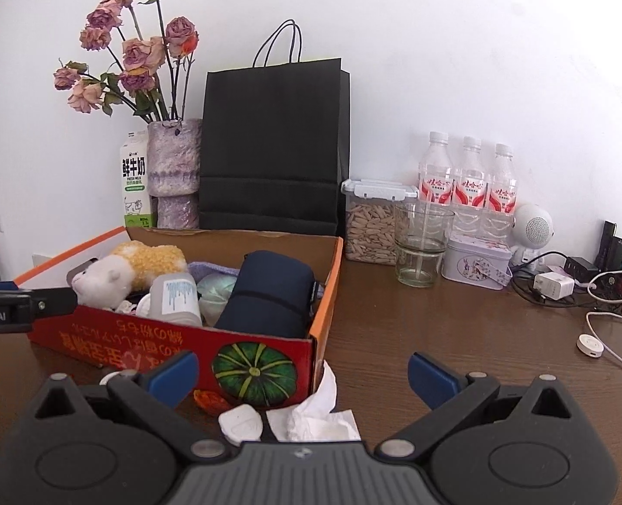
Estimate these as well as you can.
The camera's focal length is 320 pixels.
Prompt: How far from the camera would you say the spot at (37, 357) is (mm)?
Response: 226 mm

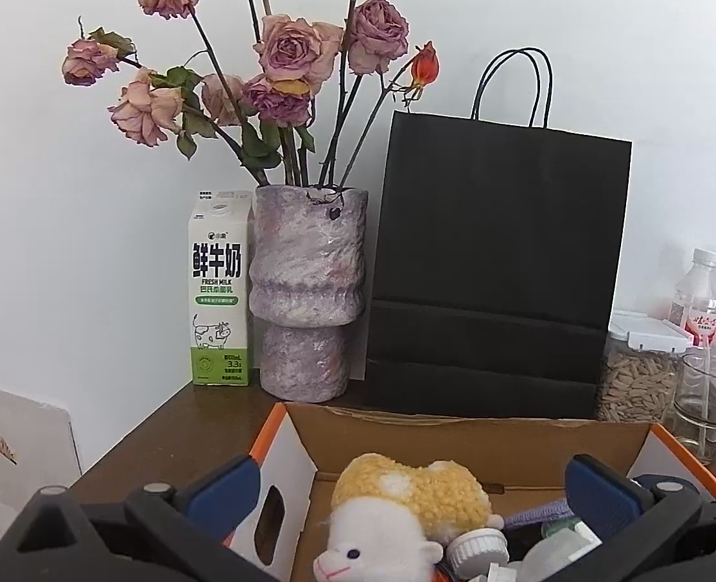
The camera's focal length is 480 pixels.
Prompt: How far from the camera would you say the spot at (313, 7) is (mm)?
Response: 549 mm

